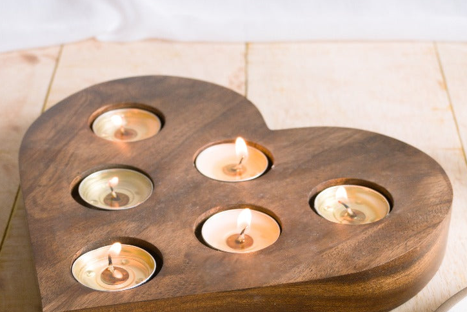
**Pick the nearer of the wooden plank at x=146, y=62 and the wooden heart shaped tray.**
The wooden heart shaped tray.

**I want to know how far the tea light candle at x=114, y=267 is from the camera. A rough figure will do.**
588 mm.

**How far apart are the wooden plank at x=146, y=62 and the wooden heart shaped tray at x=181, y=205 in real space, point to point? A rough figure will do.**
239 mm.

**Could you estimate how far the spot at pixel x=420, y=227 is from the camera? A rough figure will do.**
592 mm.

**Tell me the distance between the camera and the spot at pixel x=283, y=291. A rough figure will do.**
563 mm.

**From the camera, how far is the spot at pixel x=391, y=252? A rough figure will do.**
577 mm.

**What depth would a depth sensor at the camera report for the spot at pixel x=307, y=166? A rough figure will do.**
636 mm.

